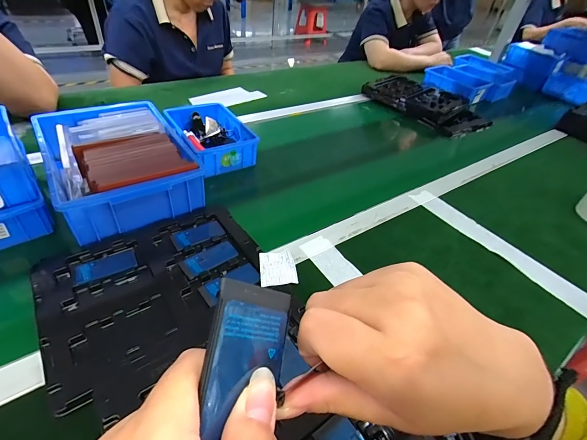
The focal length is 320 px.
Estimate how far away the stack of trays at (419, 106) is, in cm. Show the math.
Edge pixels: (378, 79), (482, 130)
Real size ~ 35.8 cm
Size in pixels = sqrt((482 - 378)**2 + (130 - 79)**2) = 116 px
Depth = focal length * real size / size in pixels = 320 * 35.8 / 116 = 98.8 cm
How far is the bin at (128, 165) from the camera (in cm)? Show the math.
Edge pixels: (49, 193), (195, 157)
Real size ~ 26.1 cm
Size in pixels = sqrt((195 - 49)**2 + (193 - 157)**2) = 150 px
Depth = focal length * real size / size in pixels = 320 * 26.1 / 150 = 55.7 cm
